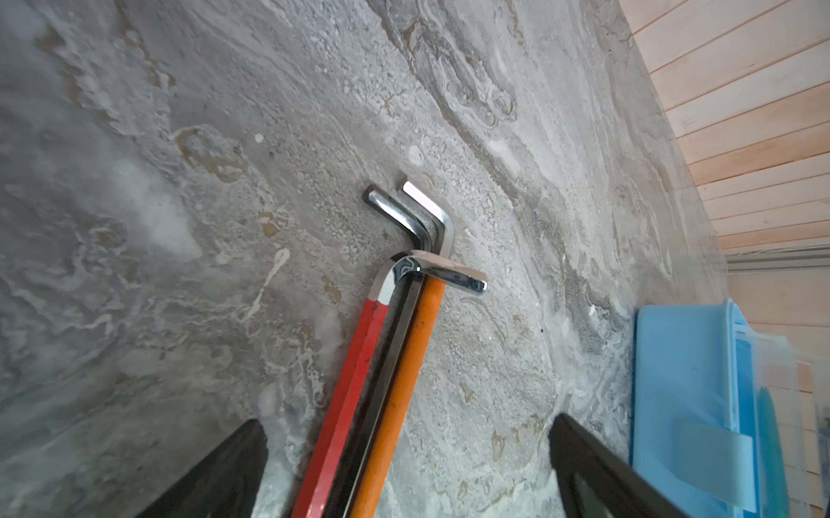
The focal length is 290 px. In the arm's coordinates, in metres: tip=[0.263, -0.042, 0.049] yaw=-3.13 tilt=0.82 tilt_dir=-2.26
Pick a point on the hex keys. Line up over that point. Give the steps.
Hex keys: pixel (395, 358)
Spot straight below the gripper: (357, 405)
Offset right in the image: about 0.018 m
Offset up in the image: about 0.017 m
Image right, in the arm's axes = (cos(yaw), sin(yaw)) = (cos(-3.13), sin(-3.13)) = (-1.000, -0.012)
Image up, in the arm's axes = (-sin(yaw), cos(yaw)) = (0.012, -1.000)
Move = offset right * image right + offset up * image up = 0.018 * (-1.000, -0.012) + 0.017 * (0.012, -1.000) = (-0.018, -0.017) m
New position = tip + move = (0.263, -0.042) + (-0.018, -0.017) = (0.245, -0.059) m
Length of the move = sqrt((-0.018)^2 + (-0.017)^2) = 0.025 m
Lined up already (within 0.02 m)? 0.025 >= 0.02, so no
